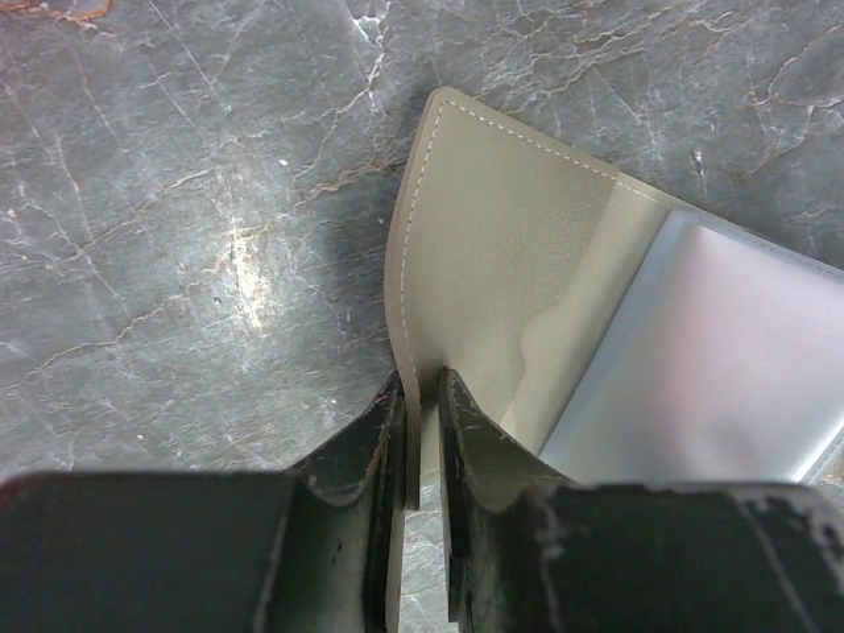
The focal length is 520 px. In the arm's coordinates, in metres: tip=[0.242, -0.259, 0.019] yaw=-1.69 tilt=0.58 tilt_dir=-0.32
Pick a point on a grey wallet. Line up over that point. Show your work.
Grey wallet: at (637, 336)
Where the gripper would land: (419, 375)
Error right in the picture ≈ 0.067 m
Error up in the picture ≈ 0.010 m
Picture right, in the arm's axes = (cos(yaw), sin(yaw)) = (cos(-1.69), sin(-1.69)) = (-0.119, -0.993)
Picture up, in the arm's axes = (-sin(yaw), cos(yaw)) = (0.993, -0.119)
Move = error right × picture right + error up × picture up = 0.067 × (-0.119, -0.993) + 0.010 × (0.993, -0.119) = (0.002, -0.068) m
Target = tip + move = (0.242, -0.259) + (0.002, -0.068) = (0.244, -0.327) m
Distance to move = √(0.002² + (-0.068)²) = 0.068 m
Lined up already (within 0.02 m)? 0.068 ≥ 0.02, so no
